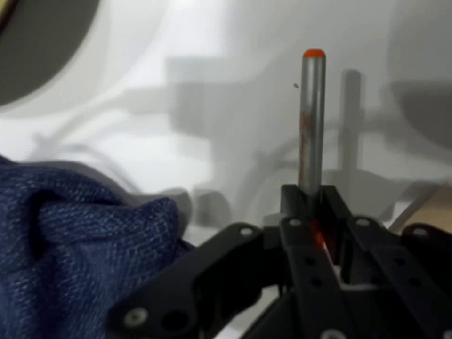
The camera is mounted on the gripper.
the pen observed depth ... 153 millimetres
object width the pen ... 11 millimetres
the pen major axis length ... 64 millimetres
